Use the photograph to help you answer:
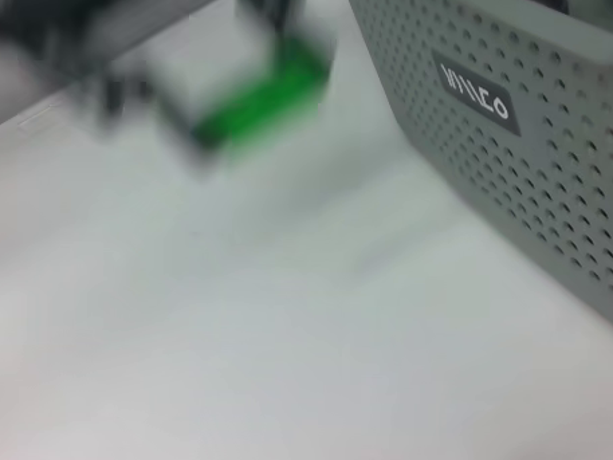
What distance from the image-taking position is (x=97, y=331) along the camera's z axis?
1.493ft

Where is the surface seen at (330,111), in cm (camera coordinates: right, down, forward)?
(1.6, -7.6, 52.2)

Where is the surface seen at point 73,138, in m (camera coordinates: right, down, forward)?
(-0.181, -0.071, 0.626)

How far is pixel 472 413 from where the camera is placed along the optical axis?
33.4 cm

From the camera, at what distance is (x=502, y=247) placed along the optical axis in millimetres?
389

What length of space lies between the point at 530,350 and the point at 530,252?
45mm

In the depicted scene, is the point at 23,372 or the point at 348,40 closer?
the point at 23,372

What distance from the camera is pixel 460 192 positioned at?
1.350 ft

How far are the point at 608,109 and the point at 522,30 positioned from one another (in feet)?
0.112

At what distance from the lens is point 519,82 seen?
0.910ft

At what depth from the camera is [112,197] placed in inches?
21.51

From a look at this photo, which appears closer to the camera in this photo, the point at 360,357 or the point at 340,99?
the point at 360,357

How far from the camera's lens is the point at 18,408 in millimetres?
435

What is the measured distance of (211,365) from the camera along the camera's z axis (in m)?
0.405

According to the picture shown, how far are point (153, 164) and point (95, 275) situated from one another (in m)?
0.100

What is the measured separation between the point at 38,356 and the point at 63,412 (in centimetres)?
5.3

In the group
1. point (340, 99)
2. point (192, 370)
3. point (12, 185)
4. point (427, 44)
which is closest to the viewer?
point (427, 44)

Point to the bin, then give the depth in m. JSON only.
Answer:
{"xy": [543, 197], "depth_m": 0.316}
